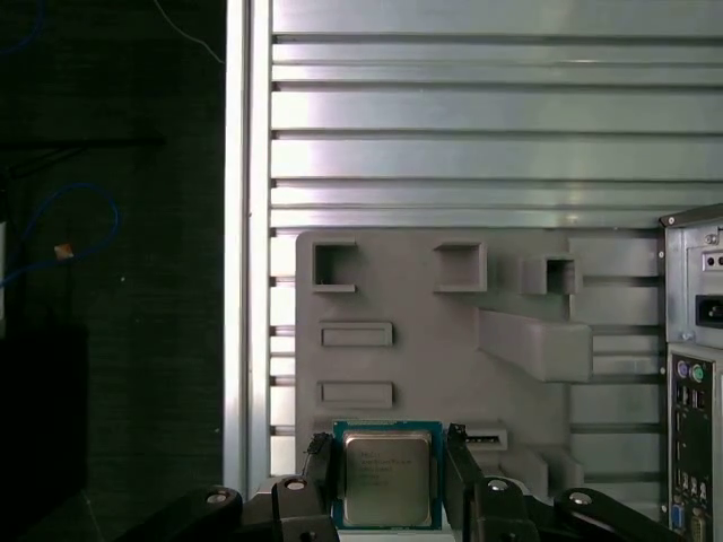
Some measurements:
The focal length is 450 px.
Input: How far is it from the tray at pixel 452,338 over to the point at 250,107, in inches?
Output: around 9.8 inches
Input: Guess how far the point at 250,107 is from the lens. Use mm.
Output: around 366 millimetres
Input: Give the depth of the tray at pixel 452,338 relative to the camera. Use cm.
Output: around 35.5 centimetres
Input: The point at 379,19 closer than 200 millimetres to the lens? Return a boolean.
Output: false
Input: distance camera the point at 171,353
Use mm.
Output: around 1215 millimetres
